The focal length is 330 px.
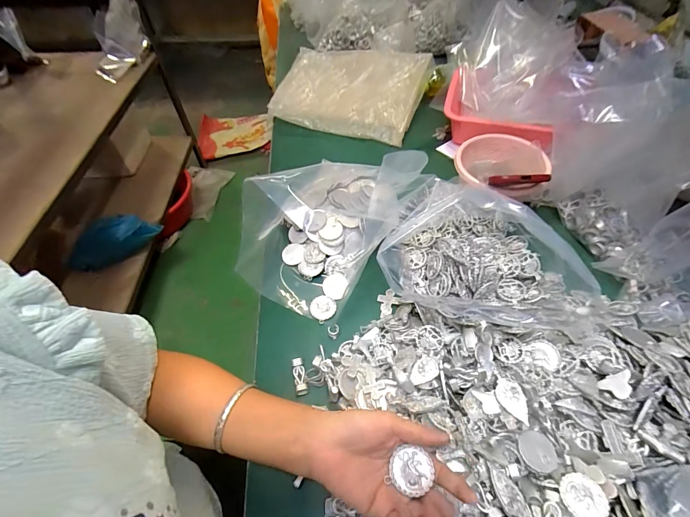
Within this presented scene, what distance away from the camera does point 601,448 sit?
0.33 m

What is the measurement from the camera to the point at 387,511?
0.26 meters

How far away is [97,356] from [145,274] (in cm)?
141.7

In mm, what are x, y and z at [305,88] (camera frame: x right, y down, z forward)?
(-93, -403, 782)

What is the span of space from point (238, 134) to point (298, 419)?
73.24 inches

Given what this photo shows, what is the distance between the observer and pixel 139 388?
29.9 centimetres

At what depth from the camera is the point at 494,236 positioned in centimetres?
47.0

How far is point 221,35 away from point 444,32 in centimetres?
169.4

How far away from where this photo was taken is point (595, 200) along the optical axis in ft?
1.84

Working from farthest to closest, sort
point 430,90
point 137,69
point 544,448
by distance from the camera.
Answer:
point 137,69
point 430,90
point 544,448

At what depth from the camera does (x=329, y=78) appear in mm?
785

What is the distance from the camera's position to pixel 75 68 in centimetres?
118.9

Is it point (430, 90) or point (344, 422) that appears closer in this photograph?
point (344, 422)

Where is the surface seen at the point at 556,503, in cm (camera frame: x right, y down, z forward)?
(19.3, 22.4, 30.2)

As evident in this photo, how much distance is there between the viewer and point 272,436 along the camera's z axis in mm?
290

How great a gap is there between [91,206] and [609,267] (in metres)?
1.75

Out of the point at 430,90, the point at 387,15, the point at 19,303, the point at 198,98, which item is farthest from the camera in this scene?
the point at 198,98

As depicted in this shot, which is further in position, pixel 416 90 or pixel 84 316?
pixel 416 90

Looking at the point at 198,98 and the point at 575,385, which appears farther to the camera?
the point at 198,98

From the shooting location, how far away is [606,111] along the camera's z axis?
453 mm

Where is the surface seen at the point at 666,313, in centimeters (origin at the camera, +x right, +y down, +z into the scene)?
(40.9, 7.0, 42.1)

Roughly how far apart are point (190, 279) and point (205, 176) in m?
0.62

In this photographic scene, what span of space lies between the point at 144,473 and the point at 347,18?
1067mm
